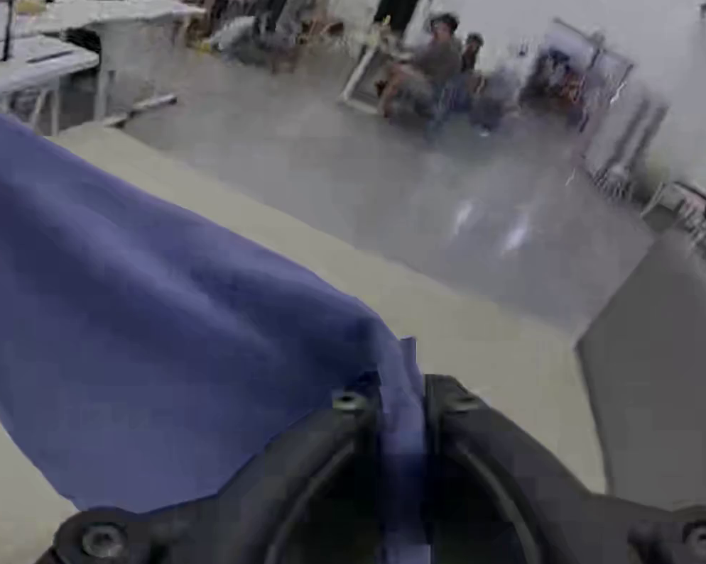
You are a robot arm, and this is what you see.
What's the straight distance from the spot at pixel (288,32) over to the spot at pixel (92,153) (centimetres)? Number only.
358.3
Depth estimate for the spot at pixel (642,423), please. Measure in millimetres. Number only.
782
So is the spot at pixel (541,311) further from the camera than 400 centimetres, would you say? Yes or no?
no
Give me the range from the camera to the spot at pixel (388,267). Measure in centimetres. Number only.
127.9
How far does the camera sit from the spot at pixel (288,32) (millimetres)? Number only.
3863
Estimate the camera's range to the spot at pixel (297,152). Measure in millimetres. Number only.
2887
